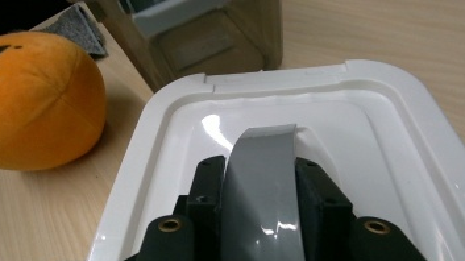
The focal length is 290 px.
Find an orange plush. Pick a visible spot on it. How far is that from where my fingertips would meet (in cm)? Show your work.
Where the fingertips would meet: at (250, 175), depth ≈ 11.2 cm
Orange plush: at (27, 90), depth ≈ 19.8 cm
Forward = object depth - fingertip depth = 19.8 - 11.2 = 8.6 cm
Right of the fingertips ≈ -14.9 cm
Down from the fingertips ≈ -5.4 cm
Straight-line distance = √(forward² + right² + down²) = √(8.6² + (-14.9)² + (-5.4)²) = 18.0 cm
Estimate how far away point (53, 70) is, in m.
0.209
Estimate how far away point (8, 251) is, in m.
0.230
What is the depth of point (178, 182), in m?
0.142
